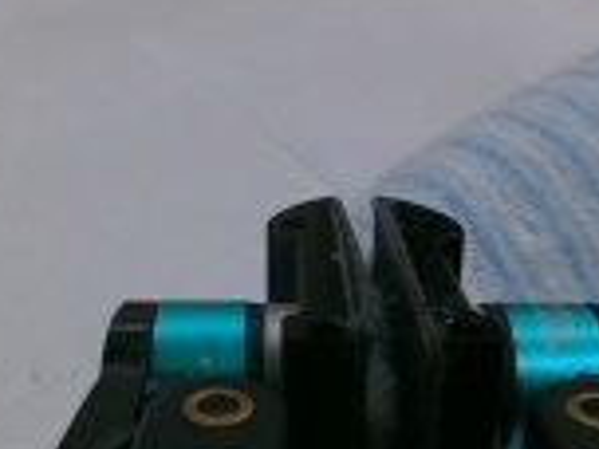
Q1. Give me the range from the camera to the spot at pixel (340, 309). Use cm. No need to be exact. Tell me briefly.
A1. About 9 centimeters from the camera.

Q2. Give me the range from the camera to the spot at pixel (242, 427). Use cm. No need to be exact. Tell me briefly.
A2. About 7 centimeters from the camera.

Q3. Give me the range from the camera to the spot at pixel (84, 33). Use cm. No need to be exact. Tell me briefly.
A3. About 32 centimeters from the camera.

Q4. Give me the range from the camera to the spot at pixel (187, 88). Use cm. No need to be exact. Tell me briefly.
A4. About 31 centimeters from the camera.

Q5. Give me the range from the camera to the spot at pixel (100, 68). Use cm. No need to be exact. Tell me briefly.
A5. About 31 centimeters from the camera.

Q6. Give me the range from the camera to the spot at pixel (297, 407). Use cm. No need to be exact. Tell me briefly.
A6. About 8 centimeters from the camera.

